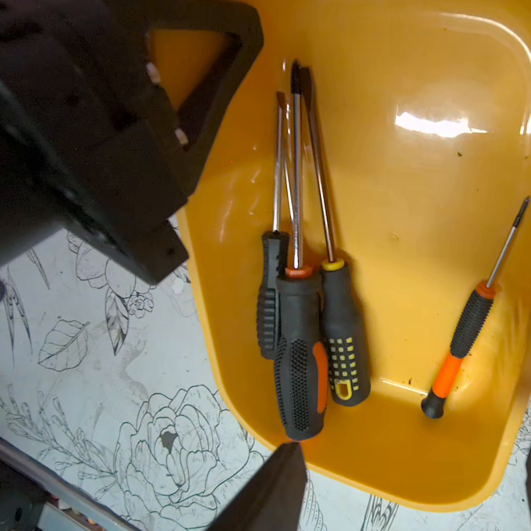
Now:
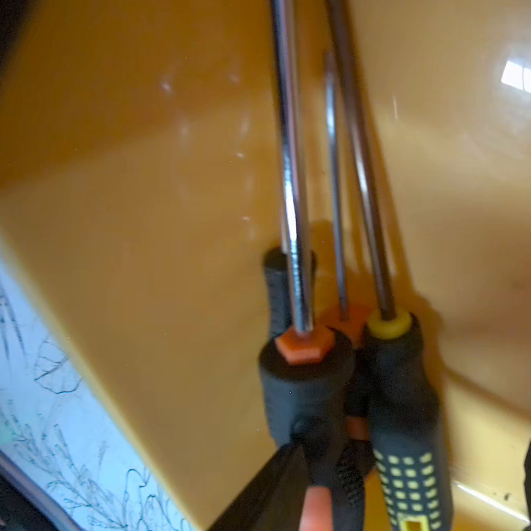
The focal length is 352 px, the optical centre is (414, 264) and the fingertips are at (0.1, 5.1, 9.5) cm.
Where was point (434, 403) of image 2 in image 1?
[357, 309]
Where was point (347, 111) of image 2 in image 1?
[315, 162]
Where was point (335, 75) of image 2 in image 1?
[310, 146]
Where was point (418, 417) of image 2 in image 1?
[348, 314]
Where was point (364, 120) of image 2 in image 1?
[323, 167]
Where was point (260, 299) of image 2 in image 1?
[259, 259]
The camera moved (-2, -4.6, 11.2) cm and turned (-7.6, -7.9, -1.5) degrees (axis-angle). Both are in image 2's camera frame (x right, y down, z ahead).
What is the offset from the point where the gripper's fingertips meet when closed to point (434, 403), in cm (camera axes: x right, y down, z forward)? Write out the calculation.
Match in image 1: (357, 309)
Lens distortion: small
Without the rotation = (357, 309) rotated by (7.6, 7.9, 1.5) degrees = (406, 261)
Shift in y = 261 − 403 = -142 px
Pixels from centre = 261 − 264 = -3 px
Depth = (focal length × move down − pixels from centre × move ahead) ÷ shift = (352 × (-4.6) − (-3) × 11.2) ÷ (-142) = (-1619.2 − (-33.6)) ÷ (-142) = -1585.6 ÷ (-142) = 11.2 cm
Right of the camera ≈ 0.6 cm
Down from the camera ≈ 4.1 cm
From the fingertips = (right, down, depth) − fingertips = (0.6, 4.1, 11.2) − (0.1, 5.1, 9.5) = (0.5, -1.0, 1.7) cm
Between the fingers? no
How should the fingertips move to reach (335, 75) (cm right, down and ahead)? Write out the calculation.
Match in image 1: (310, 146)
Lens distortion: small, but non-square pixels can throw off triangulation
Depth ≈ 8.5 cm
Right of the camera ≈ -1.9 cm
Down from the camera ≈ -4.2 cm
From the fingertips = (right, down, depth) − fingertips = (-1.9, -4.2, 8.5) − (0.1, 5.1, 9.5) = (-2.0, -9.3, -1.0) cm
Between the fingers? no
